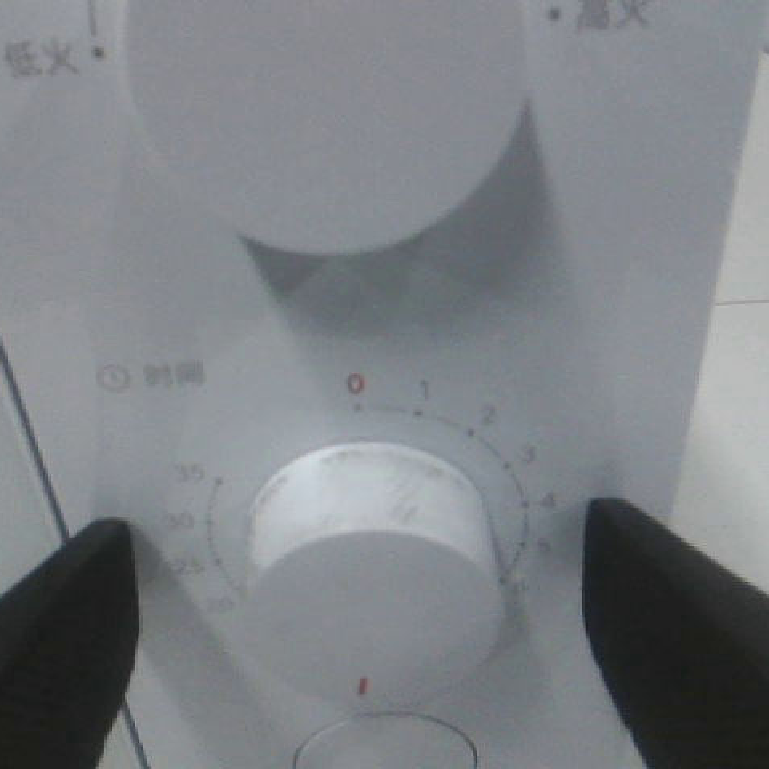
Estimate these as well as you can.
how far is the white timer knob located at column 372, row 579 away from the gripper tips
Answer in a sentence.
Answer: The gap from the gripper tips to the white timer knob located at column 372, row 579 is around 14mm.
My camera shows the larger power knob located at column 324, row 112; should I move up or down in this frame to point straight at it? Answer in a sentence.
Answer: For pointing at the larger power knob located at column 324, row 112, the required shift in the wrist image is up.
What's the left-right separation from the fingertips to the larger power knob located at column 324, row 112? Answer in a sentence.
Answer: Lining my fingers up with the larger power knob located at column 324, row 112 takes a sideways move of 3mm to the left.
